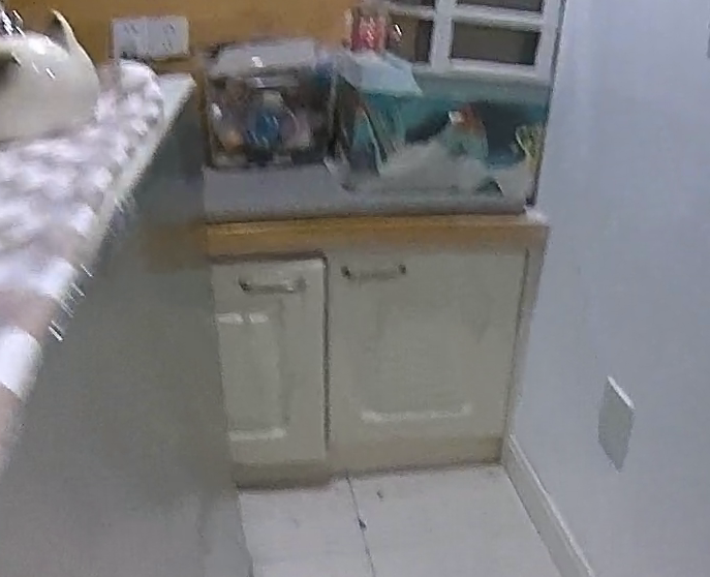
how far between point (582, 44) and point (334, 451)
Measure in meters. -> 0.81
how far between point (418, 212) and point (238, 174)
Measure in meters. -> 0.34
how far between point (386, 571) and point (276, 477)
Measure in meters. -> 0.29
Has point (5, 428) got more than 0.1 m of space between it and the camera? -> Yes.
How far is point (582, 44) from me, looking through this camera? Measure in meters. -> 1.10
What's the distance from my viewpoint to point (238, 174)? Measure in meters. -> 1.35
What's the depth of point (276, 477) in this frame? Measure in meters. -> 1.37
